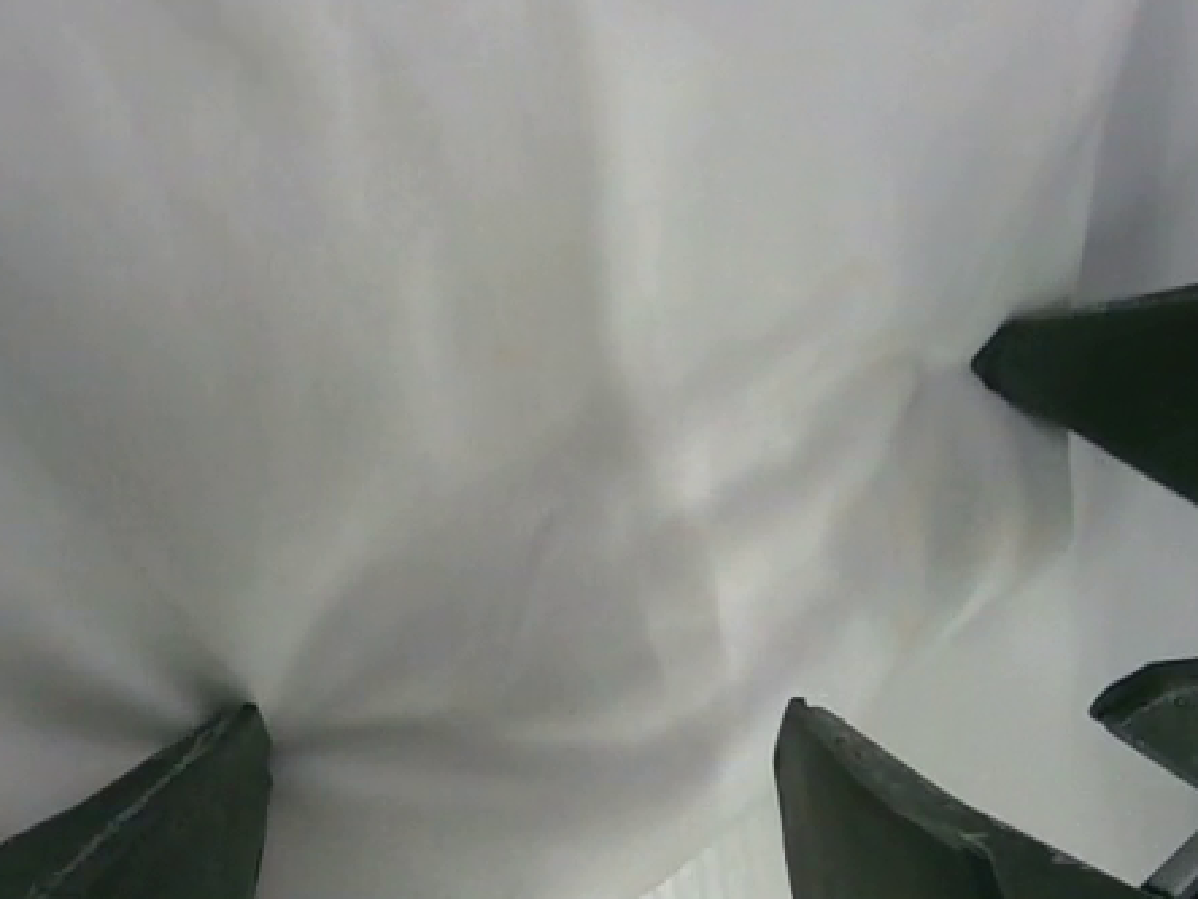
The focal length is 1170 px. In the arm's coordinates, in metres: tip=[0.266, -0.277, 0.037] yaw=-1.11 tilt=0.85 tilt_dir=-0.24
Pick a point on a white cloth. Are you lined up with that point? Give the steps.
White cloth: at (74, 338)
Where the gripper would land if it went straight down: (414, 681)
Error right in the picture: about -0.043 m
Error up in the picture: about 0.050 m
Picture right, in the arm's axes = (cos(yaw), sin(yaw)) = (cos(-1.11), sin(-1.11)) = (0.445, -0.896)
Picture up, in the arm's axes = (-sin(yaw), cos(yaw)) = (0.896, 0.445)
Move = error right * picture right + error up * picture up = -0.043 * (0.445, -0.896) + 0.050 * (0.896, 0.445) = (0.026, 0.061) m
Goal = tip + move = (0.266, -0.277) + (0.026, 0.061) = (0.292, -0.216) m
Length of the move = sqrt(0.026^2 + 0.061^2) = 0.066 m
Lined up (within 0.02 m)? 0.066 >= 0.02, so no
